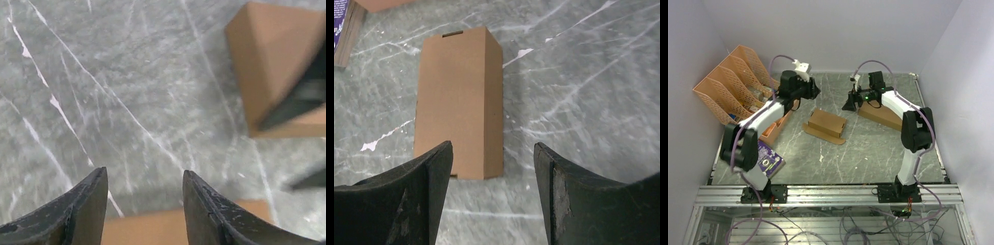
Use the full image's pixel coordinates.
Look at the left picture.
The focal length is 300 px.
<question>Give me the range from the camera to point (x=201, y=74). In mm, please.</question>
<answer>Looks like 429 millimetres.</answer>
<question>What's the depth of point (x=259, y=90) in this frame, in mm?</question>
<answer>It's 392 millimetres away.</answer>
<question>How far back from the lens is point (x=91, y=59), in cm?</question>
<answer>The depth is 38.2 centimetres.</answer>
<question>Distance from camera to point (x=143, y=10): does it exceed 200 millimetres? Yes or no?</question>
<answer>Yes.</answer>
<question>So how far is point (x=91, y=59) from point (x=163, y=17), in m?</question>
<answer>Estimated: 0.135 metres.</answer>
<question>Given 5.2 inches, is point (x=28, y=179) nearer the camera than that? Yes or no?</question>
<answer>No.</answer>
